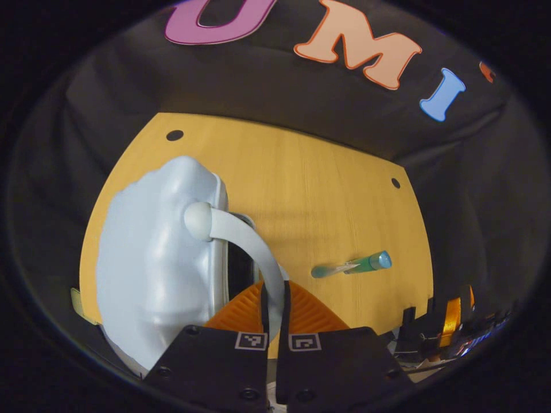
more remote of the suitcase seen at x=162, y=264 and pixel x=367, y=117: pixel x=367, y=117
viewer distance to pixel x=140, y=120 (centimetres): 50.4
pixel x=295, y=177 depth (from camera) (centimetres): 51.9
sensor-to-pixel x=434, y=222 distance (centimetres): 67.9
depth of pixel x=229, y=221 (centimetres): 11.9
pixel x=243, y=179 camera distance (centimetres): 46.9
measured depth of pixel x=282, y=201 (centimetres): 46.8
